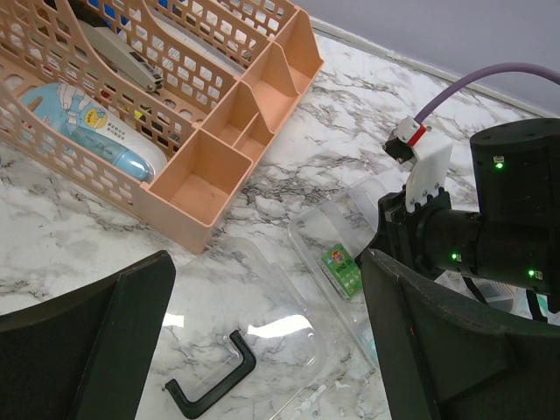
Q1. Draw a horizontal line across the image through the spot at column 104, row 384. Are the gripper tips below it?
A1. No.

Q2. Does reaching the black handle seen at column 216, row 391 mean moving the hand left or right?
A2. Going by the photo, left.

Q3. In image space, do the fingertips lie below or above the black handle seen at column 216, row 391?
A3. The fingertips appear above the black handle seen at column 216, row 391 in the picture.

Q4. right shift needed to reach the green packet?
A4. Yes

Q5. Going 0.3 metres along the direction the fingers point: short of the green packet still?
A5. No

